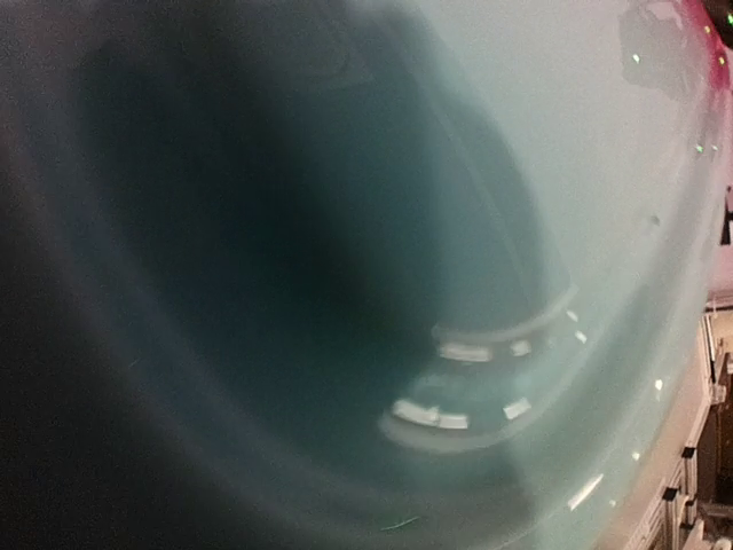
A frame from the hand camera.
depth of the spot at pixel x=640, y=487: 44.3 cm
